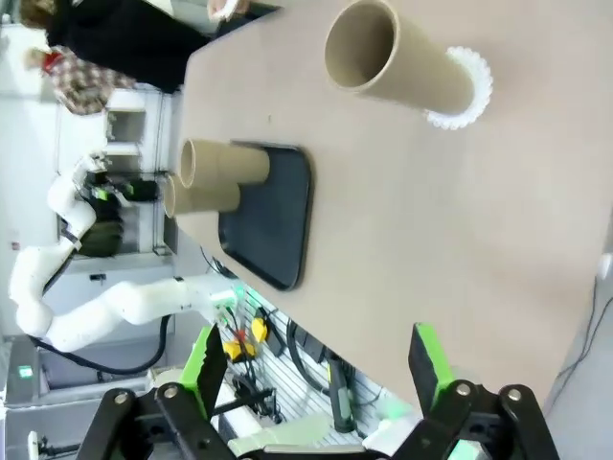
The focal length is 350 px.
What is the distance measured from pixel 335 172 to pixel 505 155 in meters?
0.262

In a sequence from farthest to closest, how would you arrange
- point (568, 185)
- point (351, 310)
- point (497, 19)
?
point (351, 310) > point (497, 19) > point (568, 185)

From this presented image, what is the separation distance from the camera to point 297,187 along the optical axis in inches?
23.21

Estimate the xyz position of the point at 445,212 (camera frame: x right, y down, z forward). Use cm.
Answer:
(15.8, -3.3, 37.7)

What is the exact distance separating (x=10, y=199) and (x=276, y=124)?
422.2 centimetres

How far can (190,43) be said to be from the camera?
159.3cm

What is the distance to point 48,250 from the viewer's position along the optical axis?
0.872m

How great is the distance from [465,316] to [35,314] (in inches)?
41.08

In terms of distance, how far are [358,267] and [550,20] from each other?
16.06 inches

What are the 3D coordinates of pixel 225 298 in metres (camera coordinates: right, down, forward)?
(-0.268, 0.185, 1.085)

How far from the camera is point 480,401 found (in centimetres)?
9.1

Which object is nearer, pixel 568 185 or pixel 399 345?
pixel 568 185

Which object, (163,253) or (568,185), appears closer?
(568,185)

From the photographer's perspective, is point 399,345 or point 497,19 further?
point 399,345

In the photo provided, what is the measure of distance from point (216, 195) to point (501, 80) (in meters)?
0.574

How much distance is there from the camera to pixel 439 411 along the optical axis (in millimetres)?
85

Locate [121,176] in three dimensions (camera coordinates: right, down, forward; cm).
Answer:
(-230.5, -79.0, 378.0)

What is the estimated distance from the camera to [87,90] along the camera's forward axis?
5.873 feet

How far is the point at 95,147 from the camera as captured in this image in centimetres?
349.3

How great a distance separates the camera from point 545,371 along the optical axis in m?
0.284

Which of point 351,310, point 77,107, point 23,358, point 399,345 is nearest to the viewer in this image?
point 399,345

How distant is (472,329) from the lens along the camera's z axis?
355 mm

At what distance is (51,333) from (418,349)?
1053 mm
